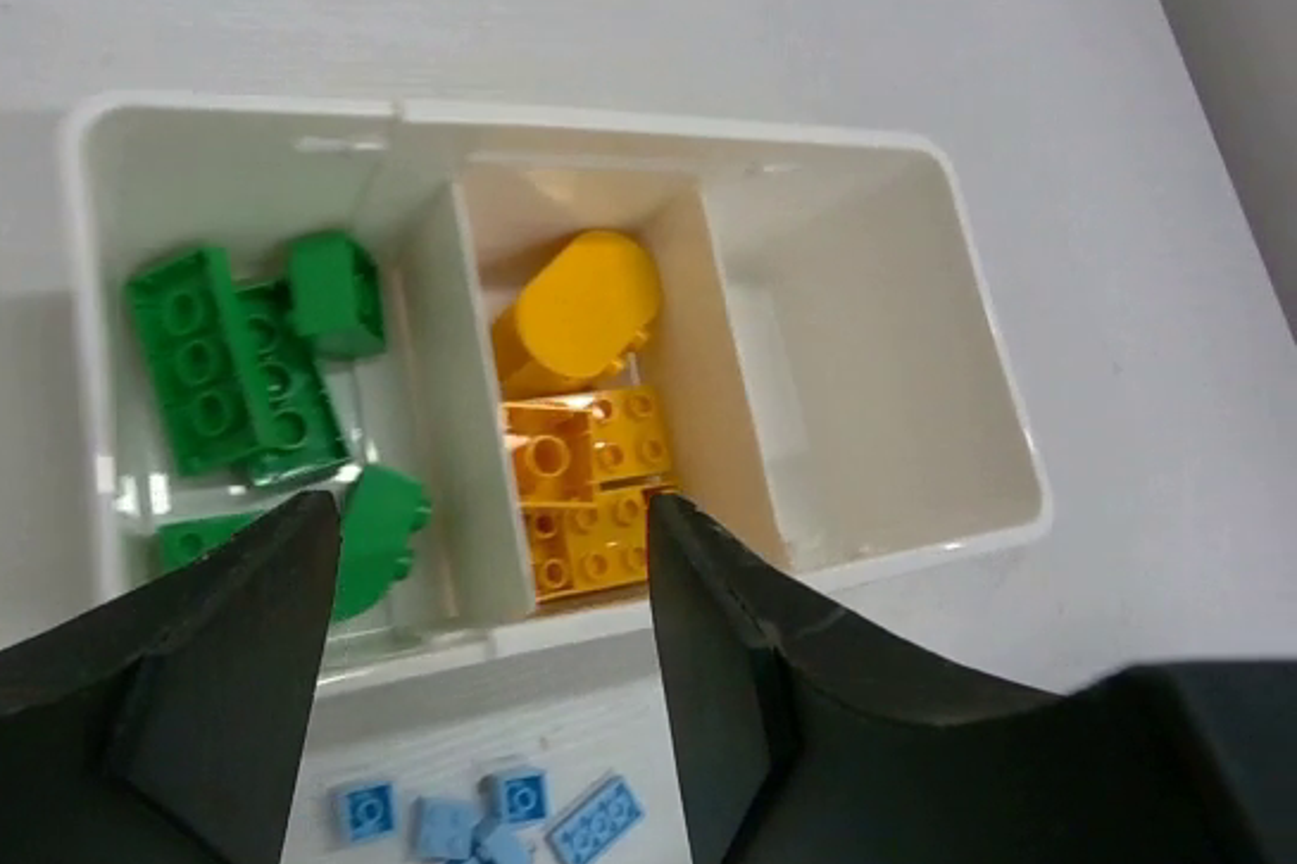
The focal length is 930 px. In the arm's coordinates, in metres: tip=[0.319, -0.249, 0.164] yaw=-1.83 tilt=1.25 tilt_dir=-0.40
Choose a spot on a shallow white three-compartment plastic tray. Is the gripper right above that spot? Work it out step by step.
Shallow white three-compartment plastic tray: pixel (679, 132)
Where the gripper would land: (322, 621)
Gap right in the image ≈ 0.077 m
Gap up in the image ≈ 0.134 m
Image right, in the arm's axes = (cos(yaw), sin(yaw)) = (cos(-1.83), sin(-1.83)) = (-0.256, -0.967)
Image up, in the arm's axes = (-sin(yaw), cos(yaw)) = (0.967, -0.256)
Move = gap right × image right + gap up × image up = 0.077 × (-0.256, -0.967) + 0.134 × (0.967, -0.256) = (0.110, -0.109) m
New position = tip + move = (0.319, -0.249) + (0.110, -0.109) = (0.429, -0.358) m
Length of the move = √(0.110² + (-0.109)²) = 0.155 m
Lined up (within 0.02 m)? 0.155 ≥ 0.02, so no
